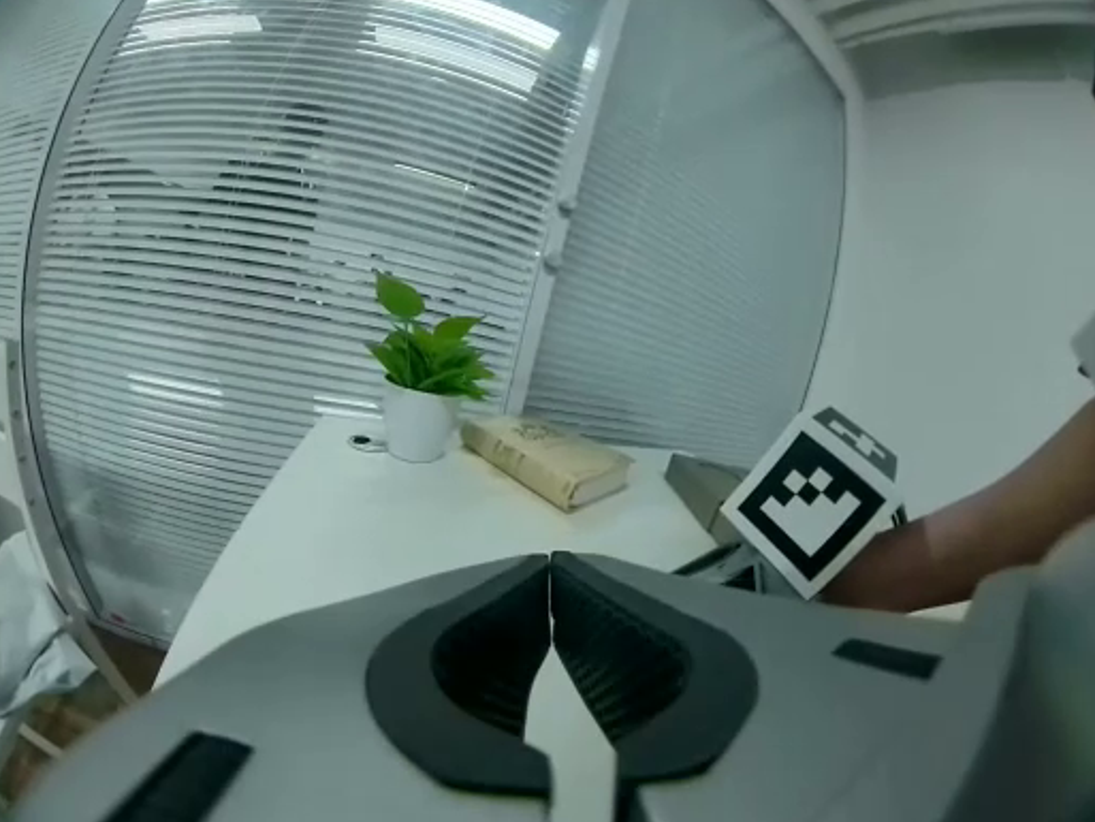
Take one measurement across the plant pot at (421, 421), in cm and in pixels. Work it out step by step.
Physical size ≈ 8.0 cm
Opposite edges: (385, 419), (448, 433)
Size in the image = sqrt((448 - 385)^2 + (433 - 419)^2) = 65 px
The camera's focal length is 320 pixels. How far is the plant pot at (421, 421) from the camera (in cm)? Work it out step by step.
Distance = focal length * physical size / size in the image = 320 * 8.0 / 65 = 39.4 cm
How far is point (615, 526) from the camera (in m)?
0.362
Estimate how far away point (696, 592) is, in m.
0.076
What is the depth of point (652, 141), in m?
0.552
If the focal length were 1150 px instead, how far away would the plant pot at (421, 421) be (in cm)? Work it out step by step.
Distance = focal length * physical size / size in the image = 1150 * 8.0 / 65 = 141.5 cm
